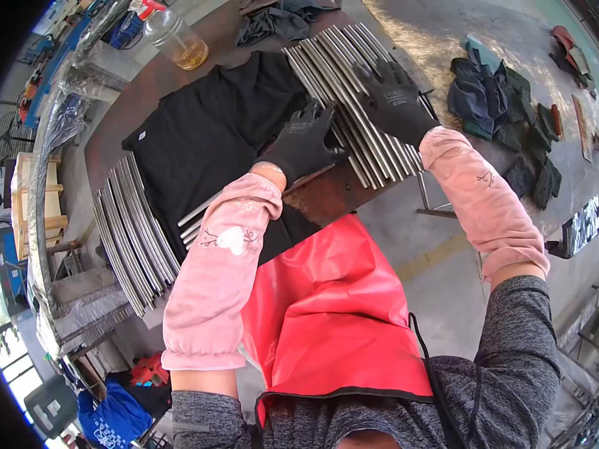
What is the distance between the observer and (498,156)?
13.33 inches

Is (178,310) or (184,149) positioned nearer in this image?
(178,310)

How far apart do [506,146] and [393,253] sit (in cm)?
82.9

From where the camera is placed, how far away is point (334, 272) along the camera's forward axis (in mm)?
504

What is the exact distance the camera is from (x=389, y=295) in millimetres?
428

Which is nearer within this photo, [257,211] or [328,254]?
[257,211]

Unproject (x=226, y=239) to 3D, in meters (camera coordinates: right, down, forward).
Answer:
(-0.082, 0.017, 0.250)

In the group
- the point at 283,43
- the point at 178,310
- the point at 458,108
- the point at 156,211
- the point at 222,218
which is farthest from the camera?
the point at 156,211

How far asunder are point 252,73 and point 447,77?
416 mm

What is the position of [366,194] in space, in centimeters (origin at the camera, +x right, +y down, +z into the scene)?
(12.0, -5.4, 40.2)

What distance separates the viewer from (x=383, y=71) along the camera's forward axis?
318mm

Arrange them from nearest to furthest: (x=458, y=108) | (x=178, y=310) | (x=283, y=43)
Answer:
(x=178, y=310)
(x=458, y=108)
(x=283, y=43)

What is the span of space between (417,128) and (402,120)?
0.086 feet

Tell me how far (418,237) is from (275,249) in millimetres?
877

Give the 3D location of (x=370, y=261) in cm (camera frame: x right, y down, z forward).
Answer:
(14.6, 7.8, 45.7)

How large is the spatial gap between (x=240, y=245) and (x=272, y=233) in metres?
0.171

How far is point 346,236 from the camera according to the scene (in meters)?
0.499

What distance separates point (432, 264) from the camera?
1048 mm

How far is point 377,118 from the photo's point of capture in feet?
1.065

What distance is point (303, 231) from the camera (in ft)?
1.407

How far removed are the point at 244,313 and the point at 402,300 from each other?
0.359 metres

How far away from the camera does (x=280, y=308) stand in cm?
52.4

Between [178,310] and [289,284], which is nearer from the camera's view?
[178,310]
